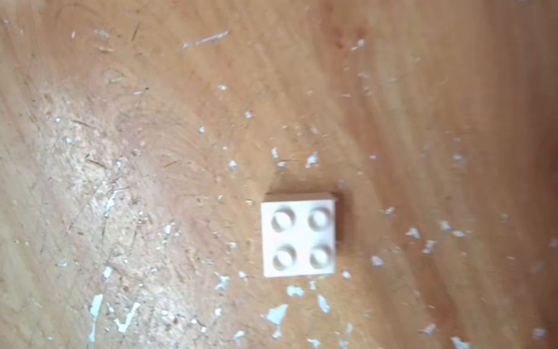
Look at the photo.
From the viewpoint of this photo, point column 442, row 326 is 18.9 cm away.
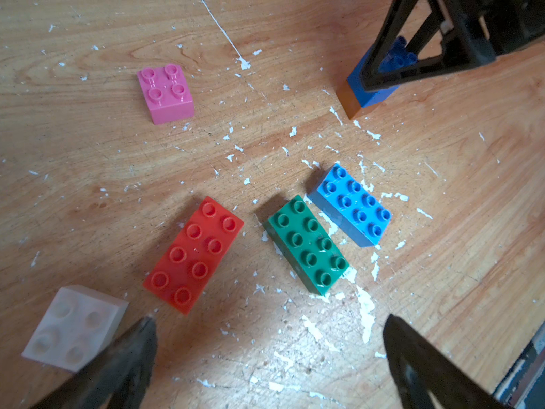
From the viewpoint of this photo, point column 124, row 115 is 17.0 cm away.
